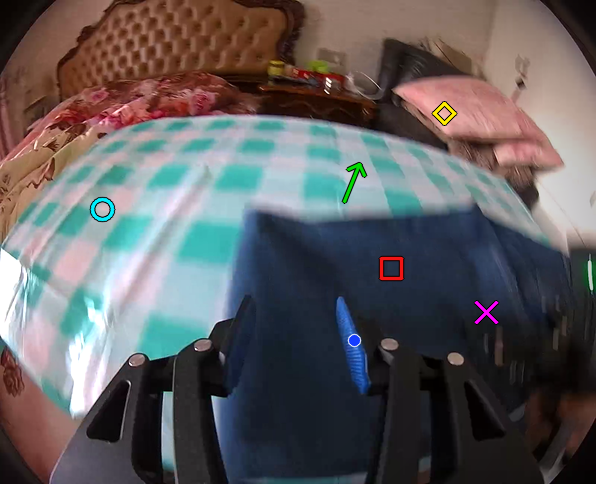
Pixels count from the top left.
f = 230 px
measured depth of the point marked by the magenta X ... 16.7 cm
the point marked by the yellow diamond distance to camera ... 59.7 cm
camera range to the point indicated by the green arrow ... 35.2 cm
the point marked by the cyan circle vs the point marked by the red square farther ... the point marked by the cyan circle
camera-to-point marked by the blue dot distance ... 8.3 cm
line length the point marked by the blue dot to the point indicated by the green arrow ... 32.8 cm
